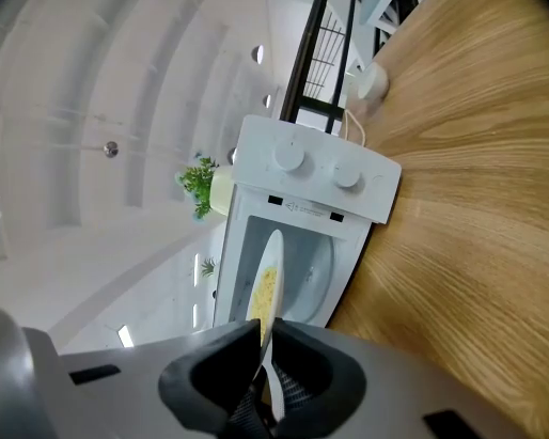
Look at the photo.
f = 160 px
Locate a microwave with one point.

<300, 221>

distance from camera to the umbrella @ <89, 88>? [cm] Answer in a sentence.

I can't spot any umbrella.

Please tell me the depth of pixel <248, 179> as seen from the camera. [cm] Tell me briefly.

21.7 centimetres from the camera.

